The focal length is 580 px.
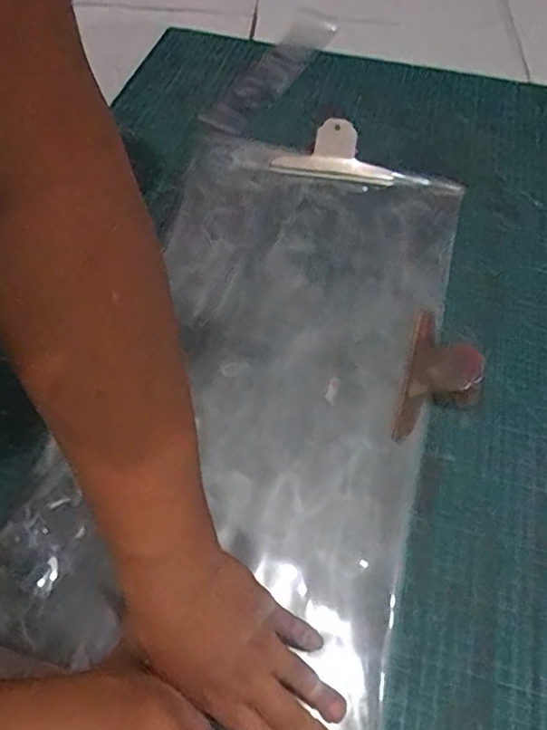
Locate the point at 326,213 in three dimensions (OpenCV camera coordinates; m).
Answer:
(0.058, -0.166, 0.640)

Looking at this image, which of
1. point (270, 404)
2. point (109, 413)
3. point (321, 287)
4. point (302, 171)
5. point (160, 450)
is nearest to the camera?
point (109, 413)

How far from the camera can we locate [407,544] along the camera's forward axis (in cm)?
45.2

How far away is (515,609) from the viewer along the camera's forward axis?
42.6cm

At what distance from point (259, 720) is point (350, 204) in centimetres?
50.1

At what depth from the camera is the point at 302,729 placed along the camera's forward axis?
35.9cm

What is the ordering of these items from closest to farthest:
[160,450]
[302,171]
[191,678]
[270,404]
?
[160,450] → [191,678] → [270,404] → [302,171]

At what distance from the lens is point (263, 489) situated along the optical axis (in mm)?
467

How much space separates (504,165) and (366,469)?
44.5cm

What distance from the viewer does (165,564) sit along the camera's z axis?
0.984 feet

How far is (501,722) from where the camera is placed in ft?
1.267

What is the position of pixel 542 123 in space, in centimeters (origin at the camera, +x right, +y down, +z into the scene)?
(33.9, -30.3, 73.3)

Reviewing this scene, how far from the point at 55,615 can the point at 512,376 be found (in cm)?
42.8

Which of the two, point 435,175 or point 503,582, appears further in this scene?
point 435,175

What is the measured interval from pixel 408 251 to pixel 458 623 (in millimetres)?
366

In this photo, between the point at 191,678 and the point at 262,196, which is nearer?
the point at 191,678

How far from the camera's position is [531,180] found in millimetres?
686

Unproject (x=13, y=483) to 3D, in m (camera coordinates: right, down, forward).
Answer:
(-0.207, 0.094, 0.463)

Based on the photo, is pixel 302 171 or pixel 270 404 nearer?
pixel 270 404

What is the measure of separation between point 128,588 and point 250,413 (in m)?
0.213

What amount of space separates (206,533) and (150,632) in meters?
0.063

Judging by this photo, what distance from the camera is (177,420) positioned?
0.284 meters

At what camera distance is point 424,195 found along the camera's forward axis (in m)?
0.653
